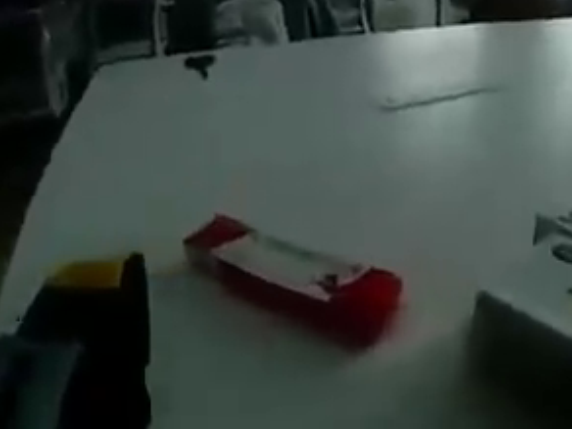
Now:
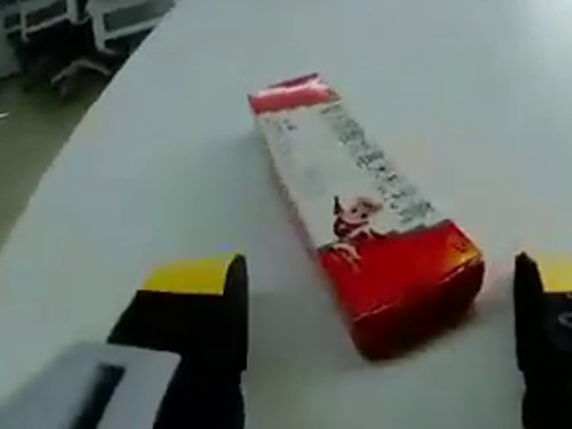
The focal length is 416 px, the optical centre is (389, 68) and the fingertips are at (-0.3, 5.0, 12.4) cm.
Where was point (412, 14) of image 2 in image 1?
[268, 143]
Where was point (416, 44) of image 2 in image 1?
[271, 169]
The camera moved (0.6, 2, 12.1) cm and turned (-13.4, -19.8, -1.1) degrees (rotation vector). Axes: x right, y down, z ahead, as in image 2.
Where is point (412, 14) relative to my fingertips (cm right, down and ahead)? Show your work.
Match in image 1: (268, 143)
Lens distortion: too large to triangulate
Depth ≈ 36.4 cm
Right of the camera = (x - centre x) × depth / focal length = (412 - 389) × 36.4 / 416 = 2.0 cm
Down from the camera = (y - centre y) × depth / focal length = (14 - 68) × 36.4 / 416 = -4.7 cm
Offset = (right, down, depth) - fingertips = (2.0, -4.7, 36.4) - (-0.3, 5.0, 12.4) = (2.3, -9.7, 24.0) cm
Between the fingers? no
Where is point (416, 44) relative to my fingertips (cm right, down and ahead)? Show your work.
Match in image 1: (271, 169)
Lens distortion: too large to triangulate
Depth ≈ 30.6 cm
Right of the camera = (x - centre x) × depth / focal length = (416 - 389) × 30.6 / 416 = 2.0 cm
Down from the camera = (y - centre y) × depth / focal length = (44 - 68) × 30.6 / 416 = -1.8 cm
Offset = (right, down, depth) - fingertips = (2.0, -1.8, 30.6) - (-0.3, 5.0, 12.4) = (2.3, -6.8, 18.2) cm
Between the fingers? no
